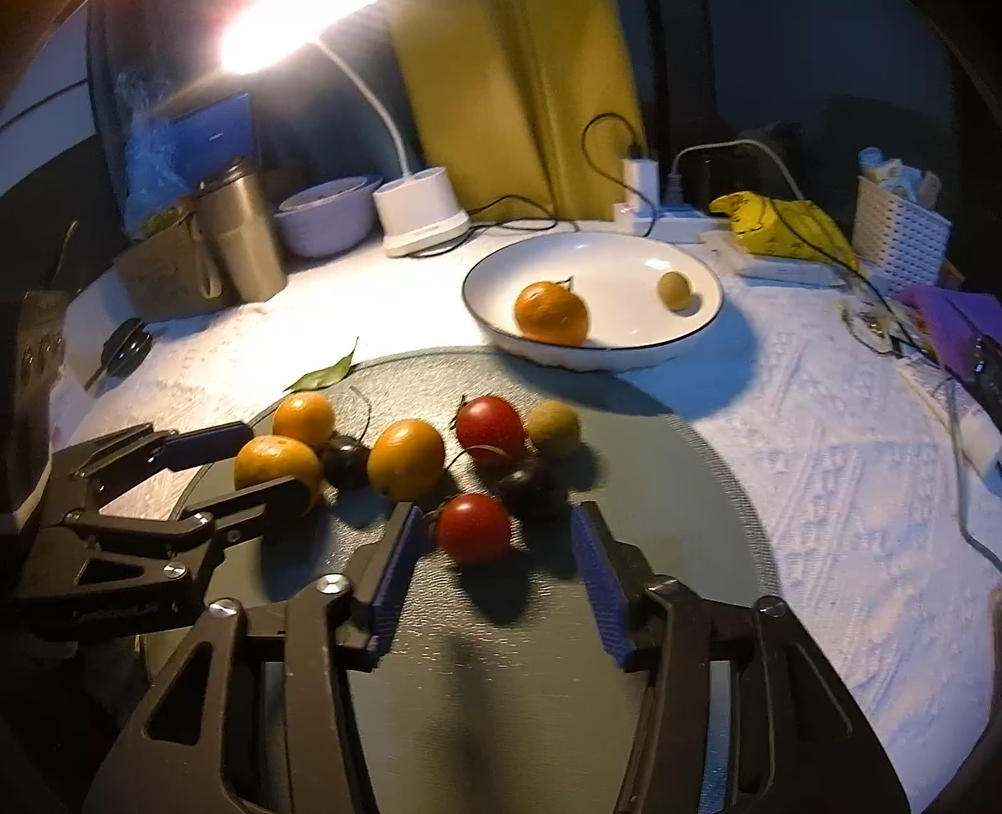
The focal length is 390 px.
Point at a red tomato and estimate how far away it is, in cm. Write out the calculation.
Position in the image: (473, 528)
Opposite edges: (434, 529), (511, 529)
Size in the image = 511 - 434 = 77 px
Actual size ≈ 2.8 cm
Depth = focal length * actual size / size in the image = 390 * 2.8 / 77 = 14.2 cm
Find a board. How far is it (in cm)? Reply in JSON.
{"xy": [501, 721], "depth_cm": 9.7}
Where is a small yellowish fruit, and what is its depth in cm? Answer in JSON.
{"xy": [674, 290], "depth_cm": 23.3}
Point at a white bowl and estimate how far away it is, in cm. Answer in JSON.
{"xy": [627, 357], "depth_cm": 18.8}
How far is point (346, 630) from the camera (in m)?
0.067
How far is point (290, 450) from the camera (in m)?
0.154
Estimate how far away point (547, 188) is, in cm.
40.9
